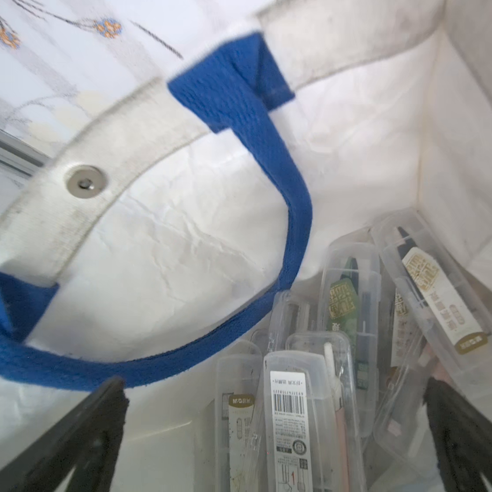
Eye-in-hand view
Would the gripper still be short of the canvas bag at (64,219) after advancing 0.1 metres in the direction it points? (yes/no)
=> No
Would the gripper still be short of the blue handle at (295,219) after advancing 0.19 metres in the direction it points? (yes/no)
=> No
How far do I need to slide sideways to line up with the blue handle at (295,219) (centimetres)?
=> Right: 1.3 centimetres
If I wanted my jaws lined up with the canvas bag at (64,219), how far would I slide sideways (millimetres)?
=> Left: 95 millimetres
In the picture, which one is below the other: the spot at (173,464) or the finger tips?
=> The spot at (173,464)
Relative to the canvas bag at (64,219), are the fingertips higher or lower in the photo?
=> Lower
